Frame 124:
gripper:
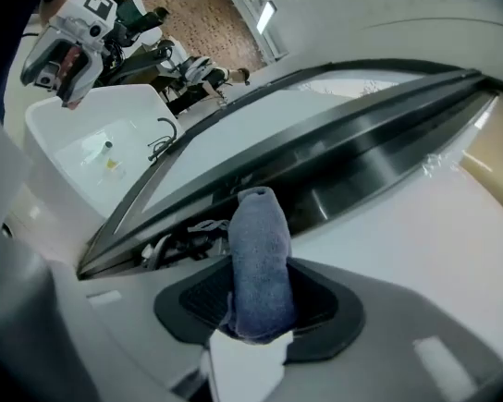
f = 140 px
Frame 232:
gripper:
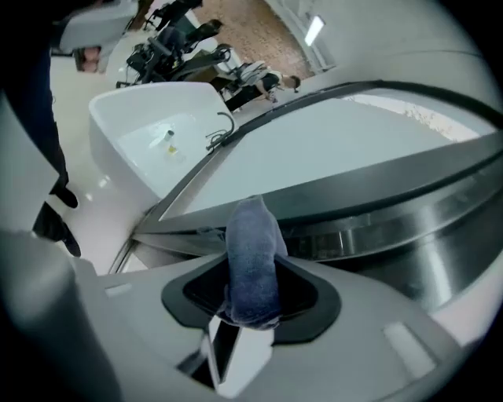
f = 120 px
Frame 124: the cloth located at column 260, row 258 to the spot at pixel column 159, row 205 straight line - 12.6 in
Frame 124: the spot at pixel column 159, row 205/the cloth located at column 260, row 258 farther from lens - the spot at pixel column 159, row 205
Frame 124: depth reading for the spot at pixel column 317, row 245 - 6.0 in
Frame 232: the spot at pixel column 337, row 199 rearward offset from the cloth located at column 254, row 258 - 1.2 in
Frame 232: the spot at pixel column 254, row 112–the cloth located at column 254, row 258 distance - 98.5 in
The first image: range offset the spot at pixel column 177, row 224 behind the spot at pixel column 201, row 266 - 6.2 in
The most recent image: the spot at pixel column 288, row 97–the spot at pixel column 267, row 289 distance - 101.1 in
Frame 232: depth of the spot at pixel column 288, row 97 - 67.2 in
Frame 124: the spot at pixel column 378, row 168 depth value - 5.6 in
